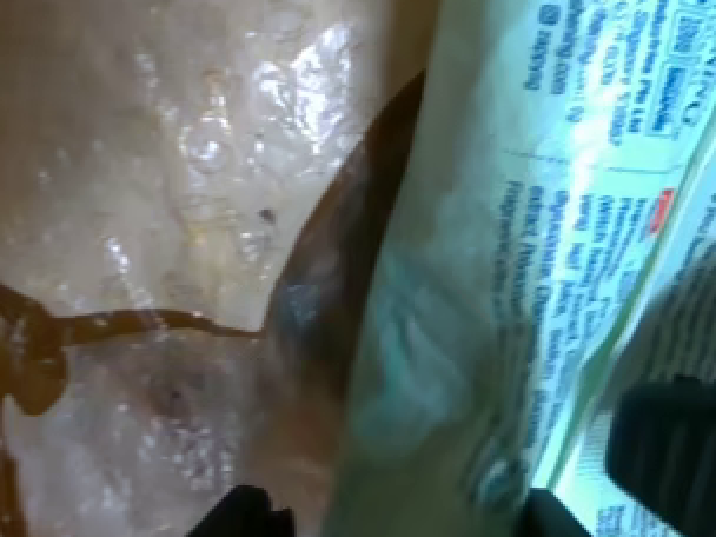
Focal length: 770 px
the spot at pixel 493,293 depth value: 86 mm
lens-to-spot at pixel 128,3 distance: 111 mm
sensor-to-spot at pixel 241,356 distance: 136 mm
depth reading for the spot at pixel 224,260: 128 mm
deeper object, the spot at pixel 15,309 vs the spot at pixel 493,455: the spot at pixel 15,309
